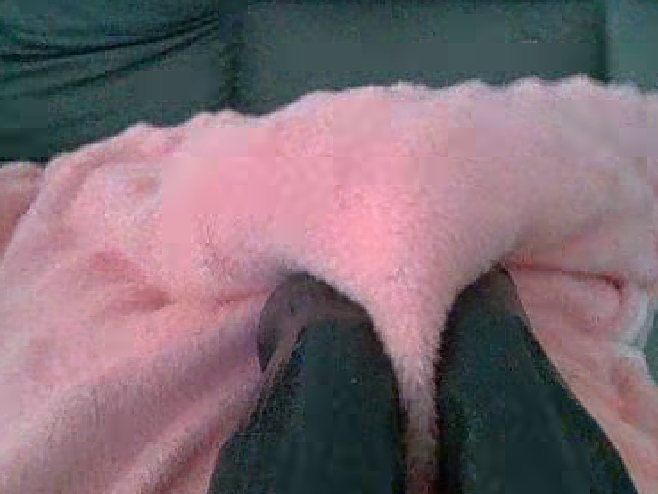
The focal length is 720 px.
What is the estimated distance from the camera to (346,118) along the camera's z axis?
10.1 centimetres

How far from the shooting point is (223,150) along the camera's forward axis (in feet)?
0.361

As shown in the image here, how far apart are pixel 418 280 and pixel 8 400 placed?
68 millimetres

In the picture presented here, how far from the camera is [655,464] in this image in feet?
0.327

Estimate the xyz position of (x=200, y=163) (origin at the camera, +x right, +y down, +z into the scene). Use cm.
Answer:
(-2.0, -1.3, 11.2)

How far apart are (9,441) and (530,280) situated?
0.076 metres

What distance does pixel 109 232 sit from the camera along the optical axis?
12.8cm

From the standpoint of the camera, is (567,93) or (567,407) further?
(567,93)

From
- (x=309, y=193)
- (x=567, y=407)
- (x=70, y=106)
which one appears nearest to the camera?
(x=567, y=407)

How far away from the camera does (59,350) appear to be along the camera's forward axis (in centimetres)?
10.9

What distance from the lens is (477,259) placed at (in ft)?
0.267

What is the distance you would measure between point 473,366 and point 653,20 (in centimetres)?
107.7

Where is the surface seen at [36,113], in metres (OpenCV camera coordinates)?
(-0.402, -0.185, 0.986)

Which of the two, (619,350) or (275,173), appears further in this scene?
(619,350)

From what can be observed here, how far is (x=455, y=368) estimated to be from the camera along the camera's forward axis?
6.9 centimetres

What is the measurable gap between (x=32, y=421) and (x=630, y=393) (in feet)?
0.292

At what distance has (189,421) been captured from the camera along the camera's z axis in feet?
0.308

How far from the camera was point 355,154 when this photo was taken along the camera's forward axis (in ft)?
0.304

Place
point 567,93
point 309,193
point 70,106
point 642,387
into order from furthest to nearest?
1. point 70,106
2. point 567,93
3. point 642,387
4. point 309,193

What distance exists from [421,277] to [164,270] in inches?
1.95

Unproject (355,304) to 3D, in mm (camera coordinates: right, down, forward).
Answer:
(3, 6, 76)

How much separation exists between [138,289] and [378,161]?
0.048 metres

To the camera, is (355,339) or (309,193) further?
(309,193)
